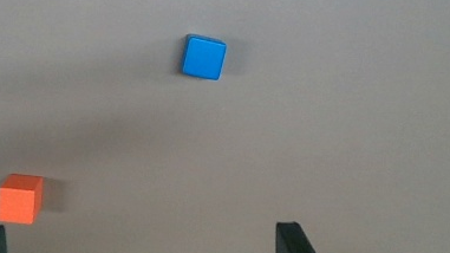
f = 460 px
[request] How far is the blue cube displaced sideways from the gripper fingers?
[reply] 5.5 cm to the right
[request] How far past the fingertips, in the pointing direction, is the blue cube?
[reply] about 44.1 cm
